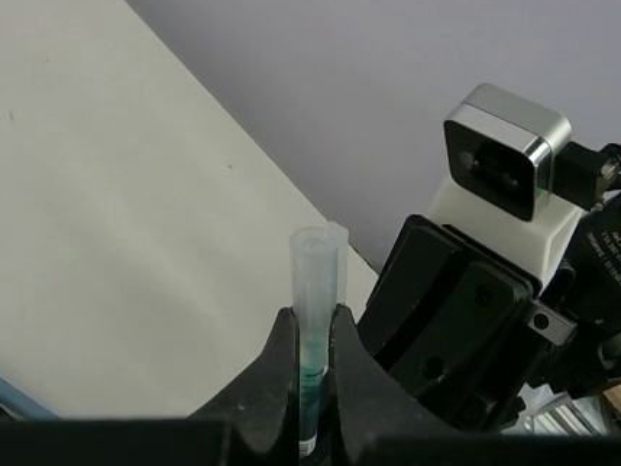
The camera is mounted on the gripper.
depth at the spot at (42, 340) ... 15.4 in
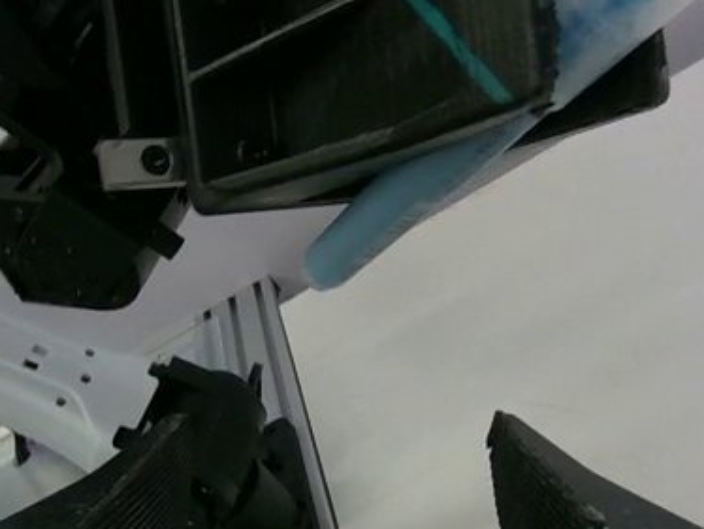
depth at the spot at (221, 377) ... 17.0 in
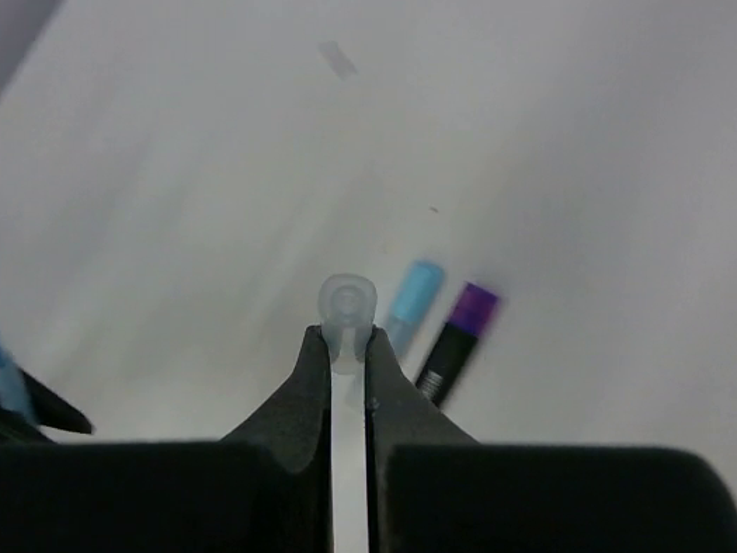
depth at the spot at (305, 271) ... 17.5 in
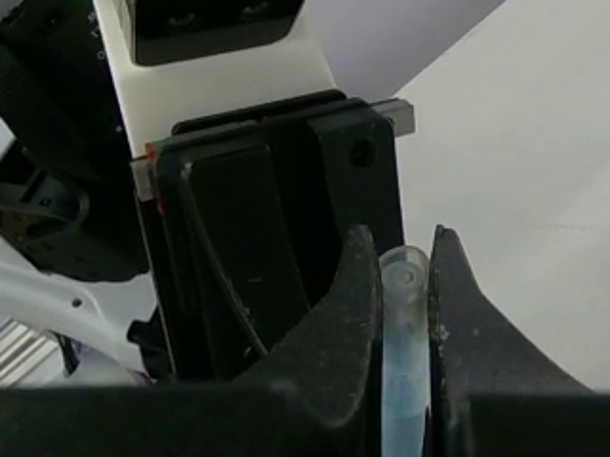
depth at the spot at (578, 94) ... 21.0 in
